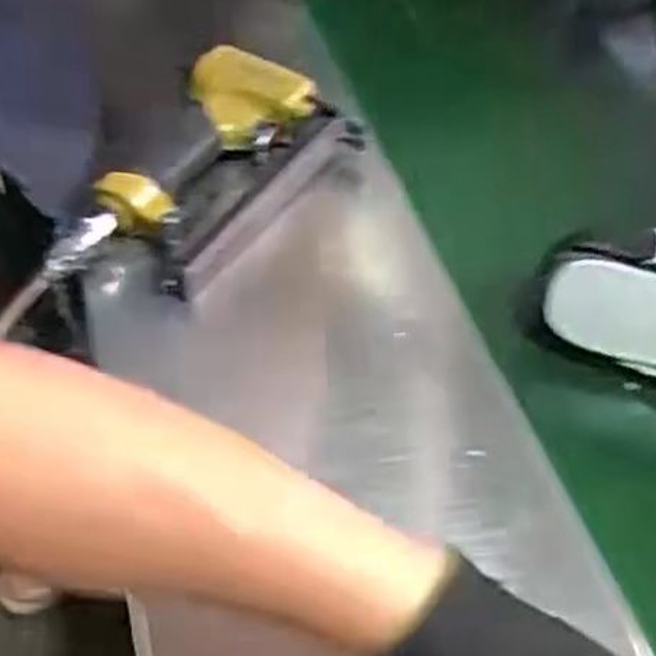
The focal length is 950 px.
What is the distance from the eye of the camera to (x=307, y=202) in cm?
65.0

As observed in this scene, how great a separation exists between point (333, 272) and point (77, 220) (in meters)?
0.165

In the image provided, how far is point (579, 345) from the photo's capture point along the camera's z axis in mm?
575

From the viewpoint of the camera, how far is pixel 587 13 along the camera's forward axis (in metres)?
0.953

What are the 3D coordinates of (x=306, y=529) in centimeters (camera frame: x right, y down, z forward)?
(-0.7, 7.0, 33.5)

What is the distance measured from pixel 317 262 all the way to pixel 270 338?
0.196 ft

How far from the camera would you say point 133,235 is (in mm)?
626

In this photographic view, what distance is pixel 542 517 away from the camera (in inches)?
18.56

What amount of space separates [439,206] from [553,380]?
74.1cm

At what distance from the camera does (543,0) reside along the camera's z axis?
98.3 cm

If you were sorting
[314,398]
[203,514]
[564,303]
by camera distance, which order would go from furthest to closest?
[314,398] → [564,303] → [203,514]

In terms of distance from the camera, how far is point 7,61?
58.4 cm

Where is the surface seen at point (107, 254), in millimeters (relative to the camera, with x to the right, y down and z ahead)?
(-138, -47, 611)

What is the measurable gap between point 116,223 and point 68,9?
13.2 cm

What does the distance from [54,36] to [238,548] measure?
373 mm

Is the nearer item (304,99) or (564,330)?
(564,330)

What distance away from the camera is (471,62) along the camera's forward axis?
1029 millimetres

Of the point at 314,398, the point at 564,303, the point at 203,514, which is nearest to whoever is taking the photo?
the point at 203,514

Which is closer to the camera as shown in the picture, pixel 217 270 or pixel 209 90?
pixel 217 270

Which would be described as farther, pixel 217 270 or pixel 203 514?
pixel 217 270

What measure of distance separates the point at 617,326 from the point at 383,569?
29.0cm

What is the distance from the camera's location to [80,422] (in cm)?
34.2

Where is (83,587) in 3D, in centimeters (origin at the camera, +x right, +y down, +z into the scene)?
(-9.1, 9.7, 36.5)
